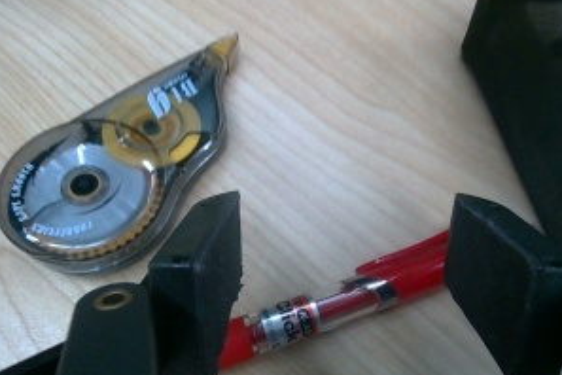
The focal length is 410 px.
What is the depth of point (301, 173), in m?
0.144
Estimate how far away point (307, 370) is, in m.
0.115
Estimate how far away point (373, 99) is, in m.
0.162
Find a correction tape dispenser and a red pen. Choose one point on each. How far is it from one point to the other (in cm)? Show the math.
Correction tape dispenser: at (93, 180), depth ≈ 12.2 cm
Red pen: at (400, 277), depth ≈ 12.2 cm
Gap across the image ≈ 9.5 cm
Depth gap = 12.2 - 12.2 = 0.0 cm
Straight-line distance = √(gap across the image² + depth gap²) = √(9.5² + 0.0²) = 9.5 cm
